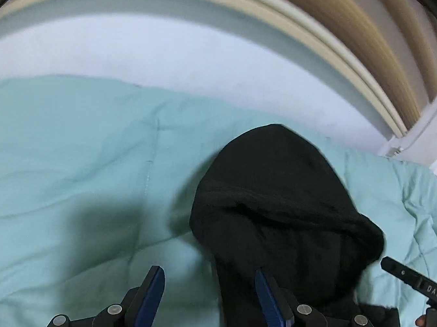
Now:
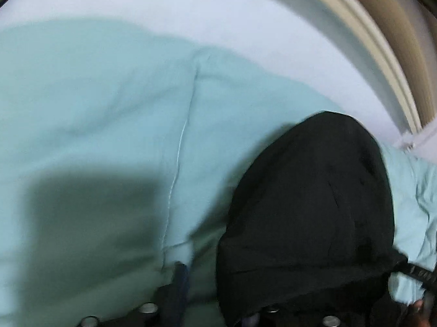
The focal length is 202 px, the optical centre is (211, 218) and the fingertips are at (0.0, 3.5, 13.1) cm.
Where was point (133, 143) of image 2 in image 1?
[116, 186]
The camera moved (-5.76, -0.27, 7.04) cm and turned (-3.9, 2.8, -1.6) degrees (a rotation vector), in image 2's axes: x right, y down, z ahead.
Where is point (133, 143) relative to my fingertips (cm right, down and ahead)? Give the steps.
In image 1: (116, 186)
Lens distortion: too large to triangulate
Depth by eye: about 11.7 cm
Right of the camera: about -5.1 cm
Down from the camera: about -4.8 cm
Offset = (right, down, depth) - fingertips = (-5.1, -4.8, 11.7) - (0.0, 3.5, 13.1) = (-5.1, -8.3, -1.4) cm
Would closing now pinch that exact spot? no
